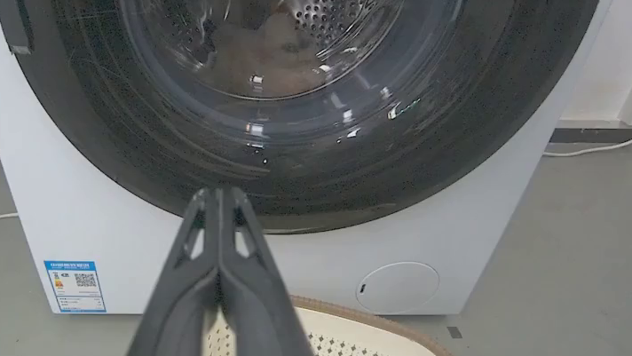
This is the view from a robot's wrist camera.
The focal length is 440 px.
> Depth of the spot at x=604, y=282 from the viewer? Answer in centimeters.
86.1 cm
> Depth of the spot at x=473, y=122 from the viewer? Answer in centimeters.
44.3 cm
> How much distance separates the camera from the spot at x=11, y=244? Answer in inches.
28.3 in
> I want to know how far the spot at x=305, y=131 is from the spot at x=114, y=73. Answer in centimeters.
21.0 cm
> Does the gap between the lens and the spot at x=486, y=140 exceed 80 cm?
No
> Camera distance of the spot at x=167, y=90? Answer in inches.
17.1 in
